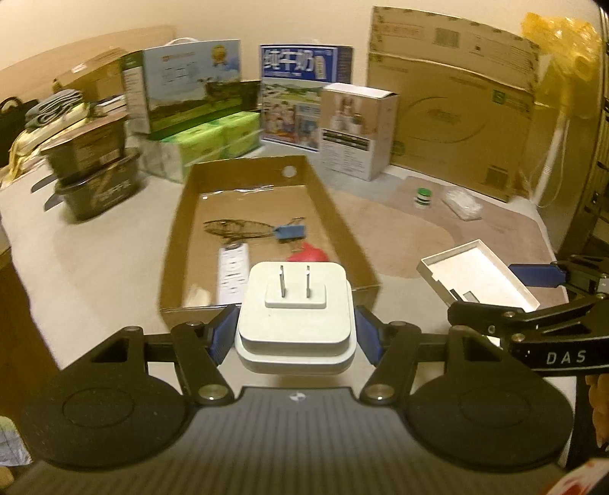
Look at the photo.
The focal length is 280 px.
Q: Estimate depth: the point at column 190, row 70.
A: 0.498m
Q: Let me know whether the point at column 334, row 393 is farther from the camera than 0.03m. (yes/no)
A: yes
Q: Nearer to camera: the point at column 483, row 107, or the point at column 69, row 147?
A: the point at column 69, row 147
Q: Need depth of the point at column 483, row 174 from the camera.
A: 0.539m
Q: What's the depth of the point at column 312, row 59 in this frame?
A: 0.561m
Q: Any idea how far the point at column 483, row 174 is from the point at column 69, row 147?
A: 0.850m
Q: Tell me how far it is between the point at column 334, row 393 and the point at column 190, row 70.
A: 0.639m
